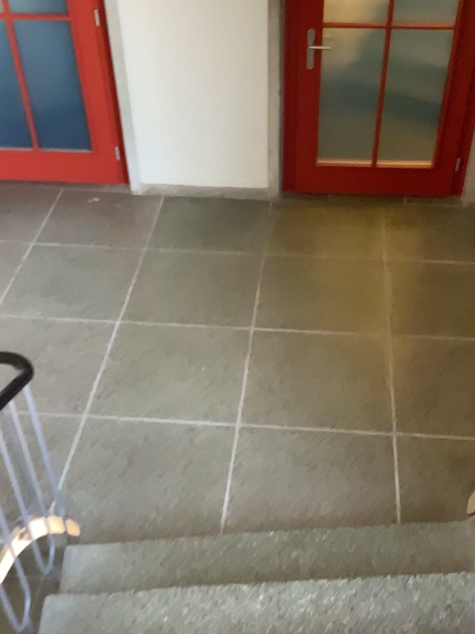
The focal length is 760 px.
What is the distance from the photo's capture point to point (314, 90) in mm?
4519

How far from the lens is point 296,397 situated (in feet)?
11.9

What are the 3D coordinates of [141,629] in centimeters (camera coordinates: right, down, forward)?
(-30, 98, 239)

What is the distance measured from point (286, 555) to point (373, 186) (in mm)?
2810

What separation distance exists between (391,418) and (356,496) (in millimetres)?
474

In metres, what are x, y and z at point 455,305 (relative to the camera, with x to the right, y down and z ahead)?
(1.19, -0.06, 4.10)

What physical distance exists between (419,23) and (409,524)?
279cm

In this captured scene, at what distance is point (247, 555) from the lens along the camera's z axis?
2.81 m

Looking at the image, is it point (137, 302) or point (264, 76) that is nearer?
point (137, 302)

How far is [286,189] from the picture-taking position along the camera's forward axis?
4906 mm

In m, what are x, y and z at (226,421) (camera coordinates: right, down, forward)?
(-0.05, 0.49, 3.54)

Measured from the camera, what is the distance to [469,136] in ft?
15.1

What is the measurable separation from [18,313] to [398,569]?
2.47m

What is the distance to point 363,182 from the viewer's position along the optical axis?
4.87m

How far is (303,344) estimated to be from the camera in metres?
3.90

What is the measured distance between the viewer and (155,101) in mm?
4669

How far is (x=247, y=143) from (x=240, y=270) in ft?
2.97

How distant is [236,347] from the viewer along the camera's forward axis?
12.8 ft

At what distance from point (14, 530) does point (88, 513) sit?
1.11 feet
